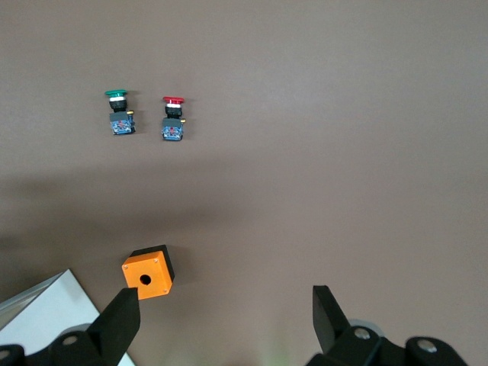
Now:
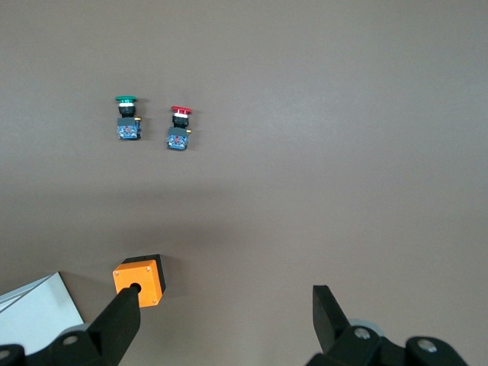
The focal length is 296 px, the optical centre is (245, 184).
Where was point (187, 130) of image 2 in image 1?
[182, 119]
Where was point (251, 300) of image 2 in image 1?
[259, 282]
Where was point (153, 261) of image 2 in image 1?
[160, 253]
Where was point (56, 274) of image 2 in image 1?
[67, 271]
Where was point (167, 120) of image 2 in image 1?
[160, 111]
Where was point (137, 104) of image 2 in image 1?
[128, 97]
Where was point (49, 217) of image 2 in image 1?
[53, 217]
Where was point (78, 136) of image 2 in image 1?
[72, 135]
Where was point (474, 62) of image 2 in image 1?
[475, 24]
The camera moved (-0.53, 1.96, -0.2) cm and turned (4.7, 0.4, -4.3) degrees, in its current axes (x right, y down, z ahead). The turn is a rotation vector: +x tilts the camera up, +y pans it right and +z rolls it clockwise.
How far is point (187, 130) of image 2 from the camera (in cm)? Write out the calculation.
Same point in image 1: (182, 119)
Lens distortion: small
Corrected for the turn = (182, 119) rotated by (-4.7, -0.4, 4.3) degrees = (185, 139)
Disparity in y = 139 - 130 = 9 px, too small to triangulate
Depth ~ 55.7 cm
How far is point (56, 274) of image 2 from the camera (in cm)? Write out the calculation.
Same point in image 1: (67, 271)
Lens distortion: small
Corrected for the turn = (67, 271) rotated by (-4.7, -0.4, 4.3) degrees = (52, 284)
Disparity in y = 284 - 274 = 10 px
Pixels from centre = 284 - 184 = 100 px
Depth = (focal length * move down - pixels from centre * move ahead) / disparity = (296 * 1.96 - 100 * (-0.2)) / 10 = (580.16 - (-20)) / 10 = 600.16 / 10 = 60.0 cm
